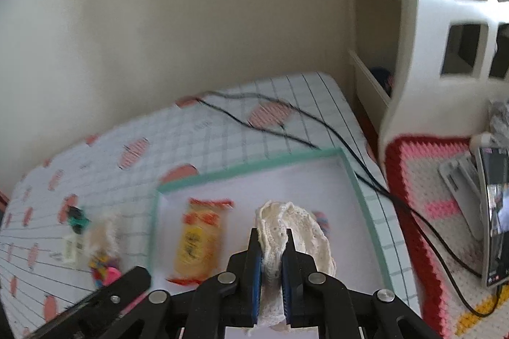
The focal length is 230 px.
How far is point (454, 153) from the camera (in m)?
0.22
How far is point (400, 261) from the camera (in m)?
0.18
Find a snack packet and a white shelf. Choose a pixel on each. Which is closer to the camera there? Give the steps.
Snack packet: at (199, 239), depth ≈ 19.8 cm
White shelf: at (428, 47), depth ≈ 12.6 cm
Depths: 12.6 < 19.8
Closer: white shelf
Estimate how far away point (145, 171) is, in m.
0.30
